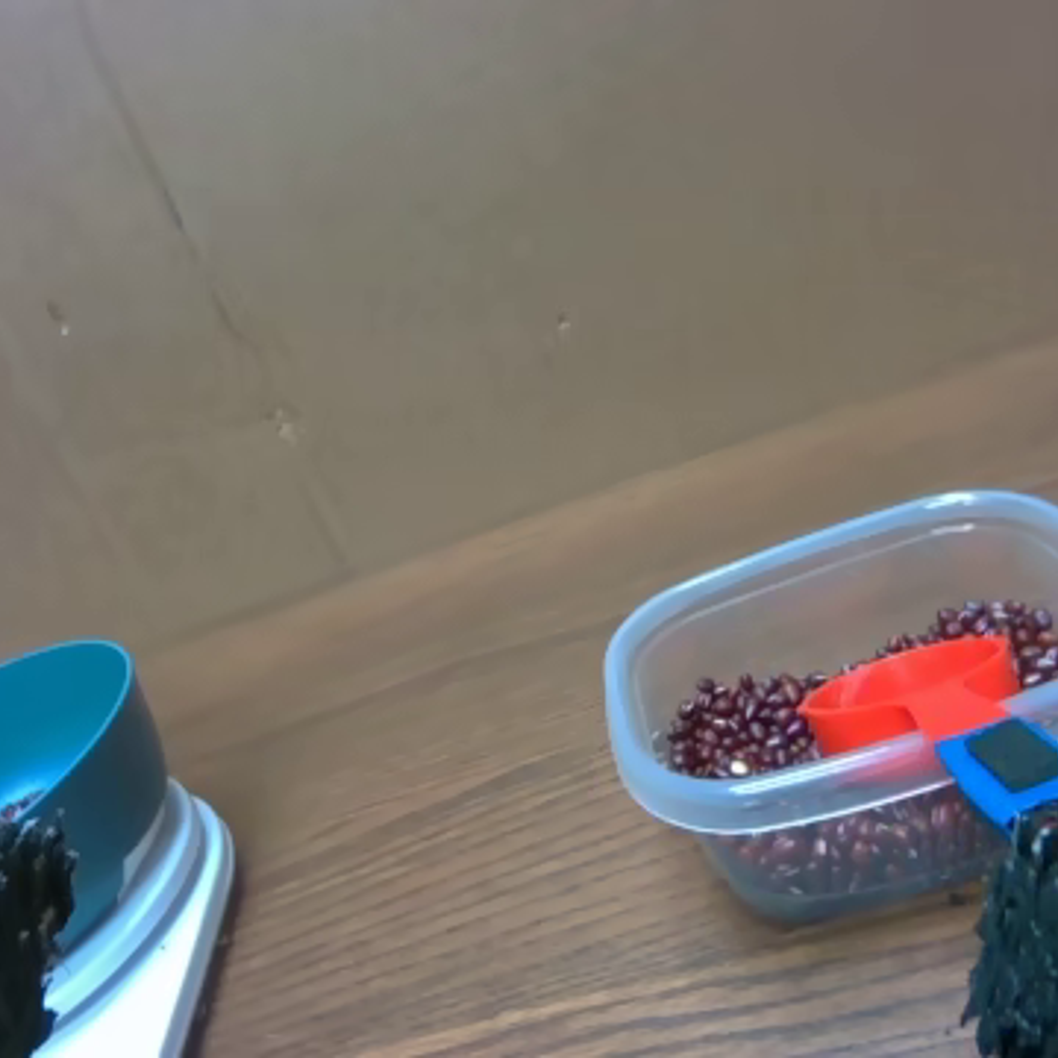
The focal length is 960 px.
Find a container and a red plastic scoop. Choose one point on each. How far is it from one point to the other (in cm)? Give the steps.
Container: at (844, 833), depth: about 25.6 cm
Red plastic scoop: at (930, 692), depth: about 26.7 cm
Offset in the image plane: about 4.5 cm
Depth offset = 26.7 - 25.6 = 1.1 cm
Total distance = sqrt(offset in the image plane^2 + depth offset^2) = sqrt(4.5^2 + 1.1^2) = 4.6 cm
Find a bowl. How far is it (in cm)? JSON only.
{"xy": [42, 730], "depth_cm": 44.1}
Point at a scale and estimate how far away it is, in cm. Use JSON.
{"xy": [124, 985], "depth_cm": 34.0}
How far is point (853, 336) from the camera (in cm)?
58.8
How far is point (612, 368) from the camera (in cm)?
59.6
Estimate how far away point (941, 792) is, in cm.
24.7
